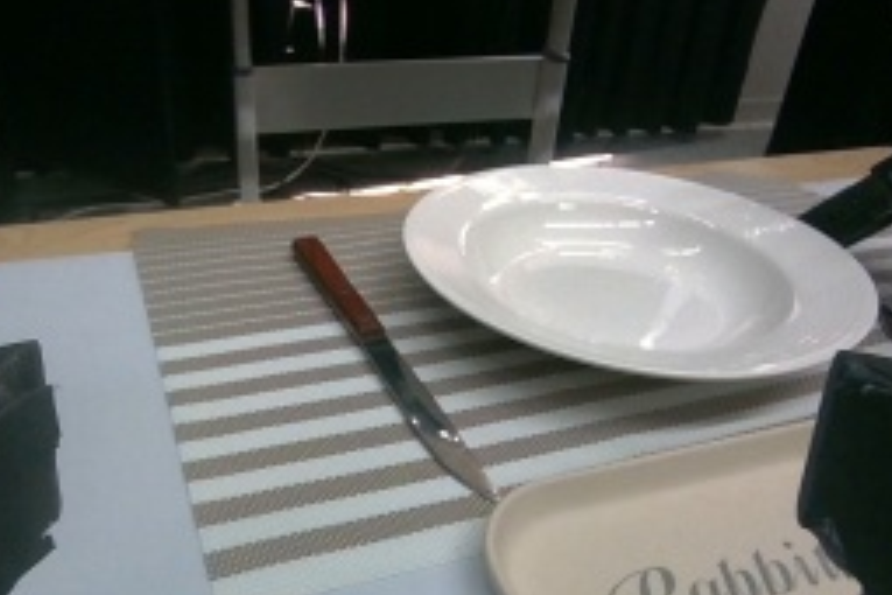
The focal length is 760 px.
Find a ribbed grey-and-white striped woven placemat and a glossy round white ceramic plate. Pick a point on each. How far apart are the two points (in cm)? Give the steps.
Ribbed grey-and-white striped woven placemat: at (327, 509), depth: about 26.3 cm
Glossy round white ceramic plate: at (631, 267), depth: about 40.7 cm
Difference in the image plane: about 18.6 cm
Depth difference = 40.7 - 26.3 = 14.4 cm
Total distance = sqrt(difference in the image plane^2 + depth difference^2) = sqrt(18.6^2 + 14.4^2) = 23.5 cm
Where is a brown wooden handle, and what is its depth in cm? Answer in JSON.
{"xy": [358, 320], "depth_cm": 35.2}
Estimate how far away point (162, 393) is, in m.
0.314
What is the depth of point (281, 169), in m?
2.135
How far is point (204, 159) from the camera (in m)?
2.163
